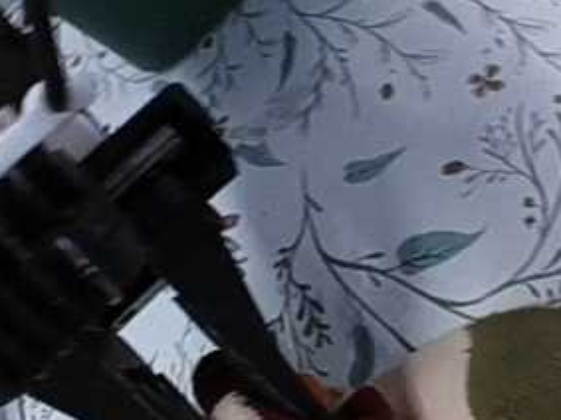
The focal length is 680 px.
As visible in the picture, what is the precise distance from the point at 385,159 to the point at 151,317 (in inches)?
4.87

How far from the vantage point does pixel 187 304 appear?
0.167 meters

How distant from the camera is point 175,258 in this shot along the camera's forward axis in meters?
0.166

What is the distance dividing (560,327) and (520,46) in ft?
0.368

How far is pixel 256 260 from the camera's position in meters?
0.267

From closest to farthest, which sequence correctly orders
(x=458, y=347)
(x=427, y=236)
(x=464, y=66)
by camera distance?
(x=458, y=347) → (x=427, y=236) → (x=464, y=66)

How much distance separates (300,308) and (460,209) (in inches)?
2.69

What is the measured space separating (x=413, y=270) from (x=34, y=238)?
0.125m

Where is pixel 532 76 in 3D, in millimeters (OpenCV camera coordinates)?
(88, -48, 224)

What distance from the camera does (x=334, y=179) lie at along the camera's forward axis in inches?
10.24

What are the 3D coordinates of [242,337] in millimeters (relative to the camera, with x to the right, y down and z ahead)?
(-10, 32, 170)

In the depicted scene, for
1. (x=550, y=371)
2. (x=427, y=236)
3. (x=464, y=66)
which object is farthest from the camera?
(x=464, y=66)

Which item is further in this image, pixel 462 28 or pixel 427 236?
pixel 462 28

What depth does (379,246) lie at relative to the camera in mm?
234

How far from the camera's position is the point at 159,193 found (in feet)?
0.556

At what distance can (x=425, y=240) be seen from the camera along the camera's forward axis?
0.734 ft

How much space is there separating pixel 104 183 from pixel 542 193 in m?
0.133

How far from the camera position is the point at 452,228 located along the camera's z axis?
0.718 feet

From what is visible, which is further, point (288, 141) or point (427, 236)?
point (288, 141)

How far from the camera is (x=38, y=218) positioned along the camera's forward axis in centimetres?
15.2

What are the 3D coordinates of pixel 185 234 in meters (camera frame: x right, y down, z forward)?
(-0.024, 0.006, 0.167)

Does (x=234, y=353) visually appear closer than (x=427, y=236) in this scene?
Yes

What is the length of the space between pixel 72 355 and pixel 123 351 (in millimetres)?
13
